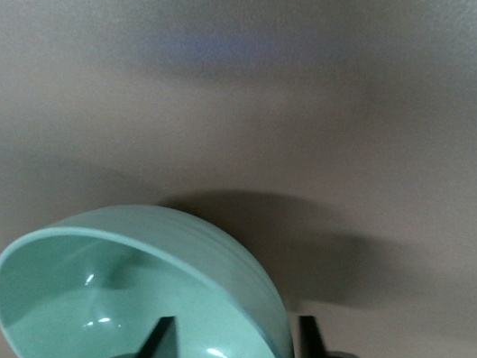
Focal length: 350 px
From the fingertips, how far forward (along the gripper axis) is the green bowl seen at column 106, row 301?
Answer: 1.3 inches
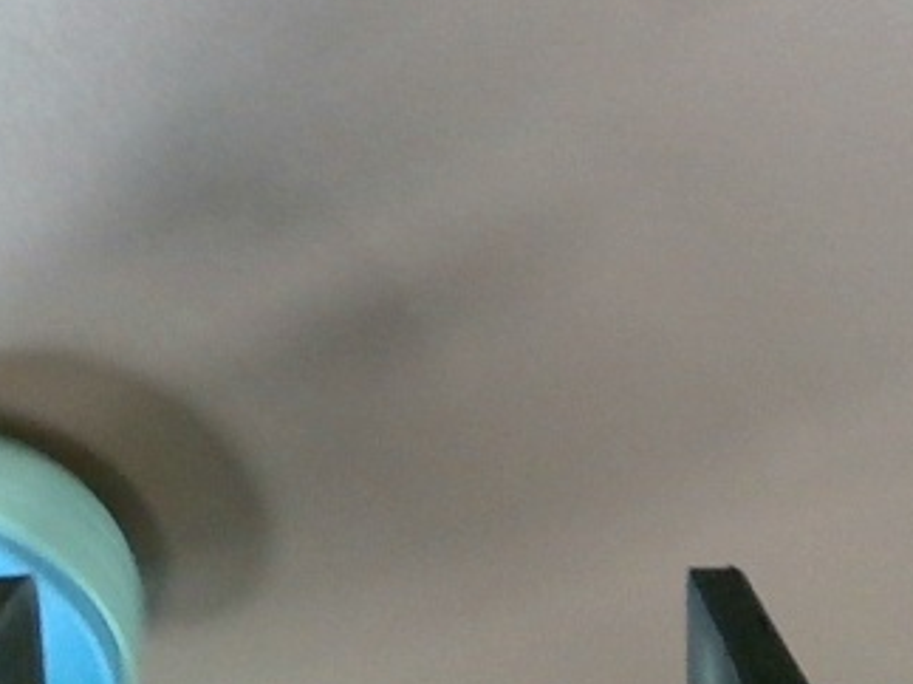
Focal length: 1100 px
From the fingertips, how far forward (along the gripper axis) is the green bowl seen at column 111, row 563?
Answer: 6.5 inches
